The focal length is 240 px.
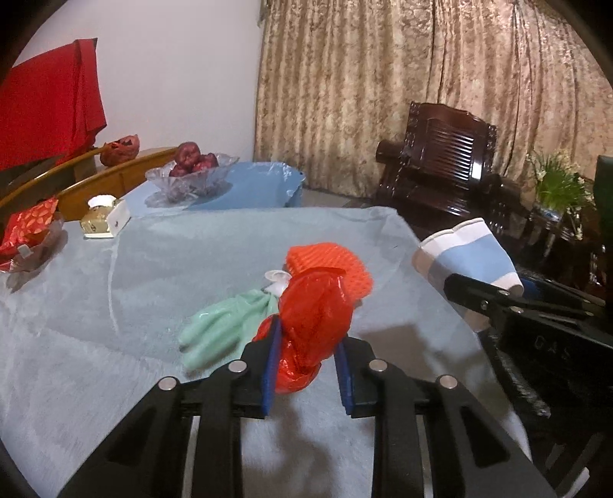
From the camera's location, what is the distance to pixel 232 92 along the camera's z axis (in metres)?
1.71

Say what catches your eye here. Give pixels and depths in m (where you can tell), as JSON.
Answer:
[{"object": "dark wooden chair", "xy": [440, 172], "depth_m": 1.399}, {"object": "crumpled red plastic bag", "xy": [312, 321], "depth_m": 0.096}, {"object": "mint green glove", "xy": [226, 326], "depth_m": 0.209}, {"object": "small box", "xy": [103, 218]}, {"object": "small white scrap", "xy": [277, 279], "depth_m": 0.263}, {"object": "red wrapper", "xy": [27, 238]}]

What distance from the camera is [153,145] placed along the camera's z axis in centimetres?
129.9

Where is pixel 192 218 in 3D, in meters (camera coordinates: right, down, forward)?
(-0.224, -0.081, 0.415)

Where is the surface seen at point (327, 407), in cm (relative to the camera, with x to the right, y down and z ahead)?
(1.7, 12.2, 16.8)

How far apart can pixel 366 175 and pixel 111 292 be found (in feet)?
6.74

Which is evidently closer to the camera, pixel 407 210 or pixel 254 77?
pixel 407 210

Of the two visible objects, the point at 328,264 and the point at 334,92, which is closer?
the point at 328,264

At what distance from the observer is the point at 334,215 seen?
43.4 cm

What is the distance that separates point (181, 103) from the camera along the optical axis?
132.9 cm

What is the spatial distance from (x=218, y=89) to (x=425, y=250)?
2238mm

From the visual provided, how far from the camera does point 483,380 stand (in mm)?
164

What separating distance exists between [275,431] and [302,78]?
7.880 feet

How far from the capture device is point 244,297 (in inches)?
9.25

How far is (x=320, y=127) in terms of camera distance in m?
1.90

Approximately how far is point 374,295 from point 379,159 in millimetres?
1068

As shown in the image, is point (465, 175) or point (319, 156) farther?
point (319, 156)

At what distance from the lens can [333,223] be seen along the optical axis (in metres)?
0.42
